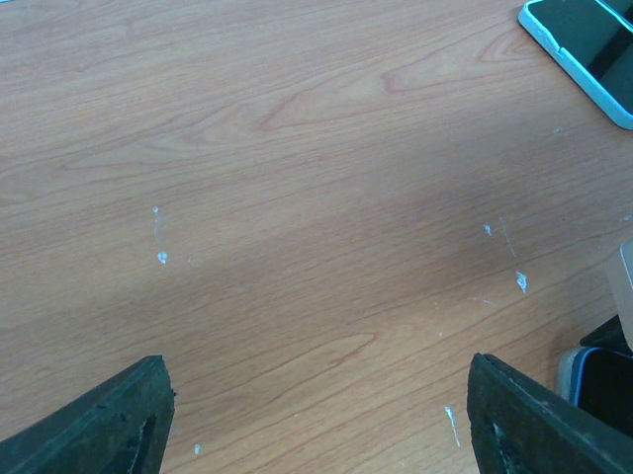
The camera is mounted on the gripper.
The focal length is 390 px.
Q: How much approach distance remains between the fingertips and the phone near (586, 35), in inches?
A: 11.9 inches
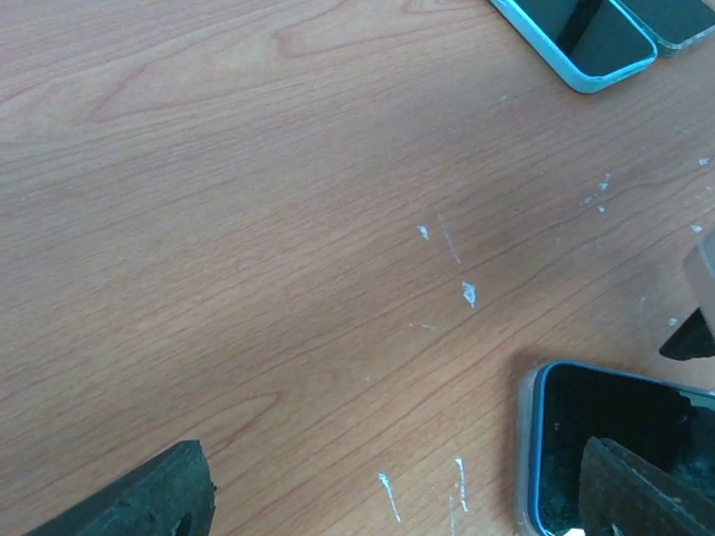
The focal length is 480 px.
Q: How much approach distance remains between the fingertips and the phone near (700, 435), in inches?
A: 3.5 inches
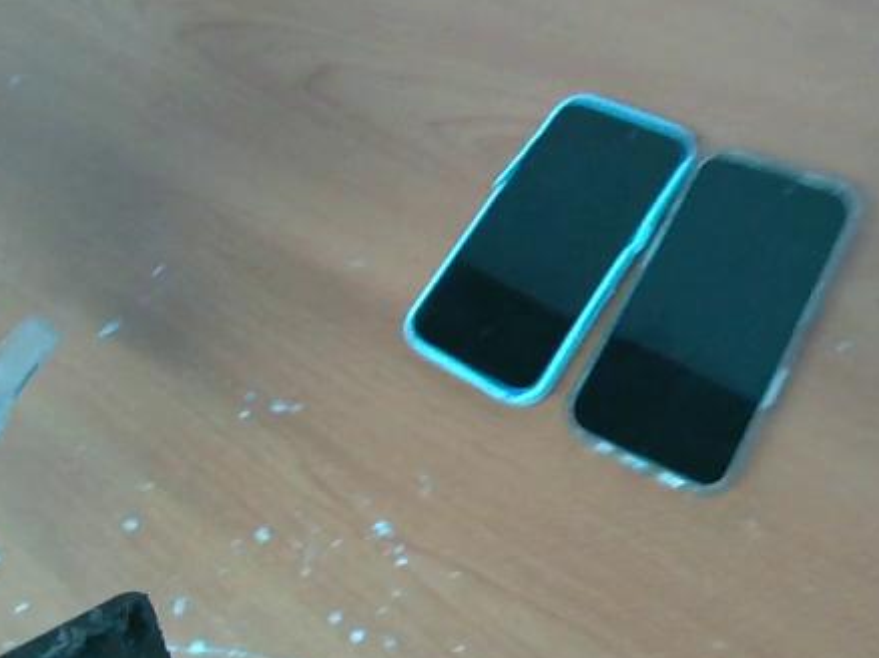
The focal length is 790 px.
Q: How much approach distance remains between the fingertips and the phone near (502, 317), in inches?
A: 9.7 inches
